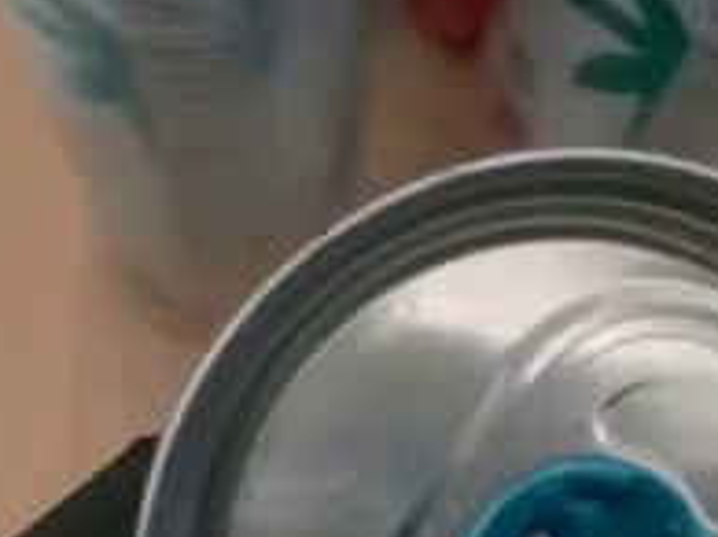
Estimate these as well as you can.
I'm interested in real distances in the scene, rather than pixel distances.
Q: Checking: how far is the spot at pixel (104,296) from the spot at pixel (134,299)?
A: about 0.007 m
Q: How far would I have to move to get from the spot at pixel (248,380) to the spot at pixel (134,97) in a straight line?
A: about 0.098 m
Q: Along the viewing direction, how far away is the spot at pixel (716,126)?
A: about 0.166 m
